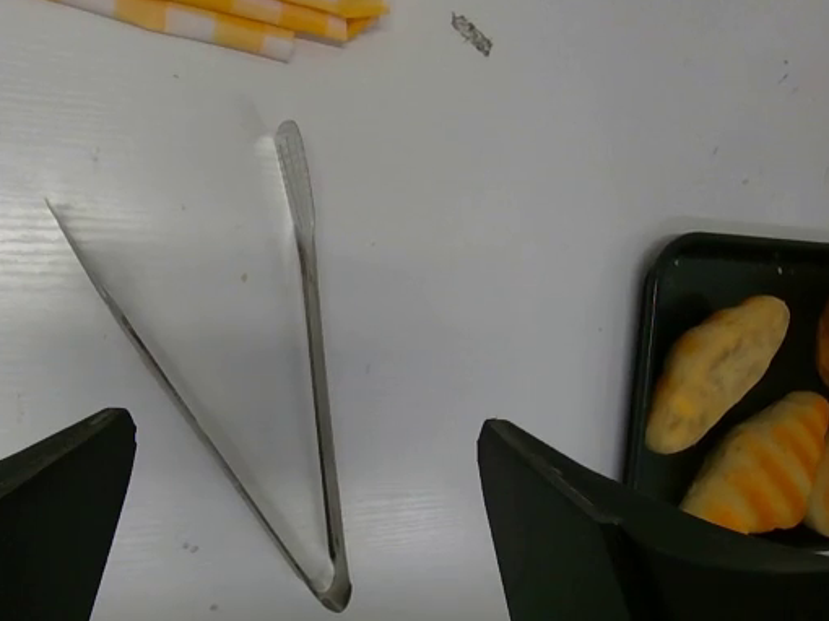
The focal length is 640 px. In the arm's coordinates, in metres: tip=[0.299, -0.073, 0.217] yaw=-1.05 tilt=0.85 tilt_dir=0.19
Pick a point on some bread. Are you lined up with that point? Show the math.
Bread: at (720, 358)
Going straight down, the gripper lands at: (187, 352)
Error right in the image ≈ 0.339 m
Error up in the image ≈ -0.009 m
Image right, in the arm's axes = (cos(yaw), sin(yaw)) = (cos(-1.05), sin(-1.05)) = (0.498, -0.867)
Image up, in the arm's axes = (-sin(yaw), cos(yaw)) = (0.867, 0.498)
Move = error right × image right + error up × image up = 0.339 × (0.498, -0.867) + (-0.009) × (0.867, 0.498) = (0.161, -0.298) m
New position = tip + move = (0.299, -0.073) + (0.161, -0.298) = (0.460, -0.371) m
Length of the move = √(0.161² + (-0.298)²) = 0.339 m
Lined up (within 0.02 m)? 0.339 ≥ 0.02, so no
